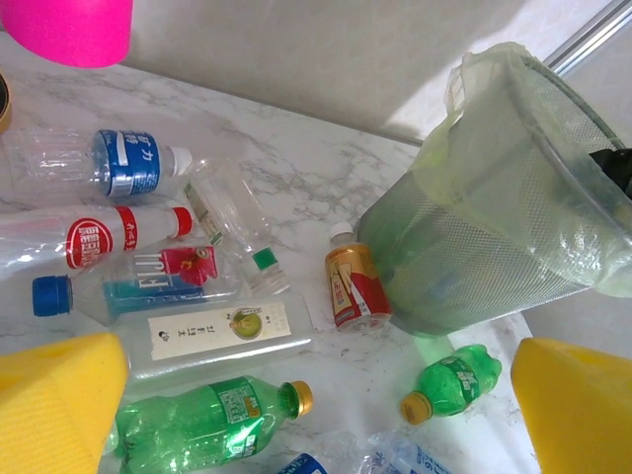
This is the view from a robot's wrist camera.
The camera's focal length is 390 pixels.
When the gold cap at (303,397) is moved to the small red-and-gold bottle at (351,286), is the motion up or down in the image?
up

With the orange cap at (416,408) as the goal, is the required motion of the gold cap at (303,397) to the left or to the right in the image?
right

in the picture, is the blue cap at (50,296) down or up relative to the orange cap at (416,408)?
up

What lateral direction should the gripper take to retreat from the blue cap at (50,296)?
right

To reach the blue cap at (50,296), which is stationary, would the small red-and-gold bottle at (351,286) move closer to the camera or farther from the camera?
closer

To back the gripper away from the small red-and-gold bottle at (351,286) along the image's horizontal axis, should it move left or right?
left

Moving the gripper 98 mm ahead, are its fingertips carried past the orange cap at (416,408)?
nope

